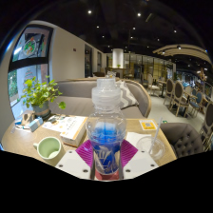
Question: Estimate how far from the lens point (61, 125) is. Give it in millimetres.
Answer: ~422 millimetres

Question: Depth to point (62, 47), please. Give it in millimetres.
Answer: ~1553 millimetres

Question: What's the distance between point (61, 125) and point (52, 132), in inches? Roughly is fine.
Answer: ~3 inches

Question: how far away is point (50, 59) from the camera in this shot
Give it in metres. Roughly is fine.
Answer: ~1.34 metres

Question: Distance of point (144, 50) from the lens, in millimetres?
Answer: ~4487 millimetres

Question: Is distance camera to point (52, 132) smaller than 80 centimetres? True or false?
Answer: True

